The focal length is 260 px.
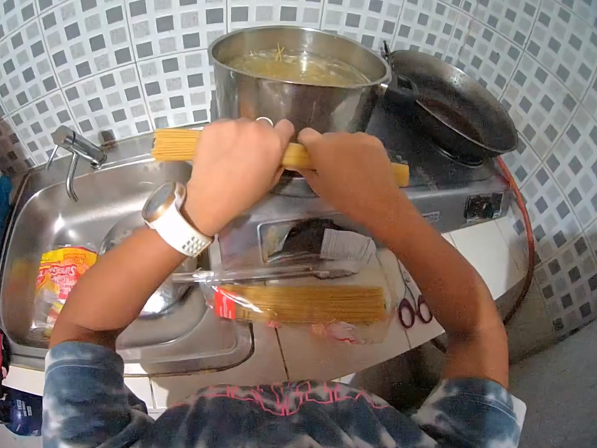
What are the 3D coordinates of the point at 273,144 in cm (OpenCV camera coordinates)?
(-1.9, -6.4, 20.1)

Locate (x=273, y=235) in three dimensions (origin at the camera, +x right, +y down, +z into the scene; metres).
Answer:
(-0.036, 0.017, 0.369)

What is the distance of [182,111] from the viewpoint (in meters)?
0.536

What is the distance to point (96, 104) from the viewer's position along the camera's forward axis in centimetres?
41.3

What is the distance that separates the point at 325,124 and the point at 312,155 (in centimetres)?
16.8

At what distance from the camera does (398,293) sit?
0.408 meters

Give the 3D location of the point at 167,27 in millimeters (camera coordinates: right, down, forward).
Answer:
(-245, -384, 349)

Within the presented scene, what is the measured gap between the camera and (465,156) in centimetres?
50.3

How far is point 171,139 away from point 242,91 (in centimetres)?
16.1

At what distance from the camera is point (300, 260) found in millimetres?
391

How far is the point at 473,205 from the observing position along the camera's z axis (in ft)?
1.565

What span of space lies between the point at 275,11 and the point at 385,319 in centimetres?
60.5

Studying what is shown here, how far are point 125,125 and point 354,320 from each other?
0.645 m

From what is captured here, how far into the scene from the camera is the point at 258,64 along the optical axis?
383 millimetres

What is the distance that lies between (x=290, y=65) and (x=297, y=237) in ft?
0.968

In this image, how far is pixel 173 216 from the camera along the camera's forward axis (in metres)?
0.175

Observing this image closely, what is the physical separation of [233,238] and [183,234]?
0.612ft

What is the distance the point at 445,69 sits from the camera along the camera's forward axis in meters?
0.551
